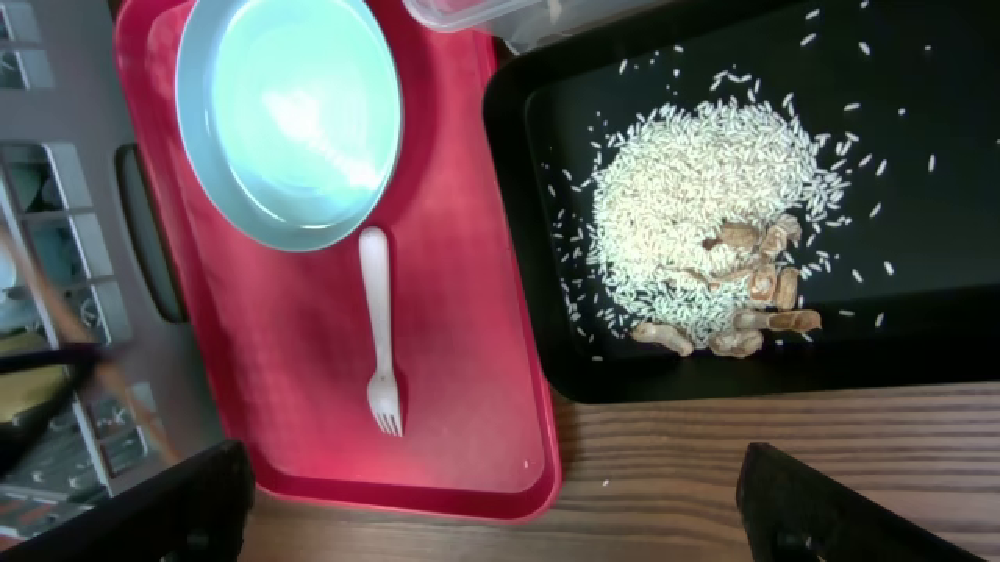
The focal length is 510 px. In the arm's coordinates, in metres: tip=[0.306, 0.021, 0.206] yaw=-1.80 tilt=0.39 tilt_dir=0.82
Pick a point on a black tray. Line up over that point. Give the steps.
Black tray: at (932, 233)
Where the gripper would land: (622, 259)
Error right in the picture ~ 0.140 m
Error up in the picture ~ 0.023 m
Picture right, in the arm's axes = (cos(yaw), sin(yaw)) = (cos(-1.80), sin(-1.80)) = (-0.227, -0.974)
Picture up, in the arm's axes = (-sin(yaw), cos(yaw)) = (0.974, -0.227)
Move = error right * picture right + error up * picture up = 0.140 * (-0.227, -0.974) + 0.023 * (0.974, -0.227) = (-0.009, -0.142) m
Goal = tip + move = (0.306, 0.021) + (-0.009, -0.142) = (0.297, -0.121) m
Distance to move = sqrt((-0.009)**2 + (-0.142)**2) = 0.142 m
Lined up already (within 0.02 m)? 0.142 >= 0.02, so no
